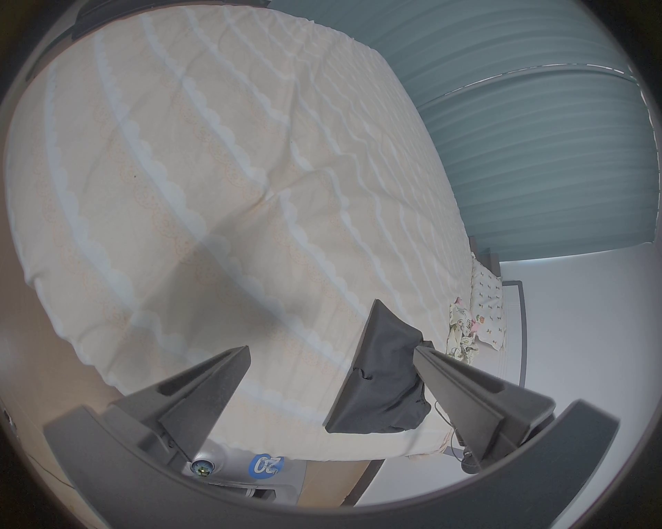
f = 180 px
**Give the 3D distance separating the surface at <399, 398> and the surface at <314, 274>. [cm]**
Somewhere around 28.5 cm.

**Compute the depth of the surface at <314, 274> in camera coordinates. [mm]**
204 mm, roughly.

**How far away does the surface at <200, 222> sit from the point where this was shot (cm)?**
Approximately 12.6 cm.

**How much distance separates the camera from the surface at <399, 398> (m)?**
The camera is 0.271 m from the surface at <399, 398>.

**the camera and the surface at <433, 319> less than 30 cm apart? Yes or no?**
No.

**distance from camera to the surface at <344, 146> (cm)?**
About 25.7 cm from the camera.

